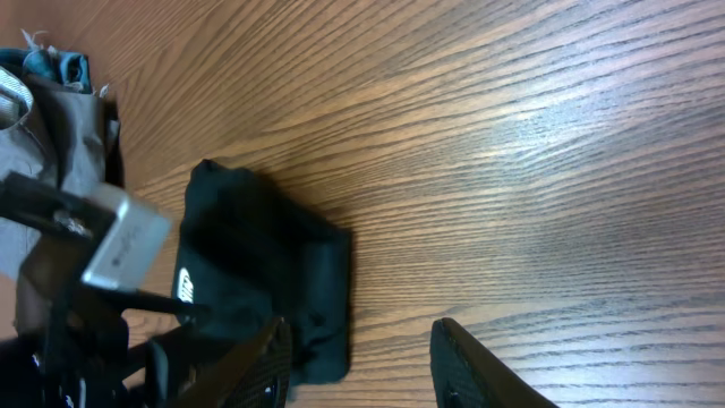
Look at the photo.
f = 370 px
fingertip plane to the black cloth located at (x=263, y=256): 17cm
required lateral move for the black cloth located at (x=263, y=256): Left
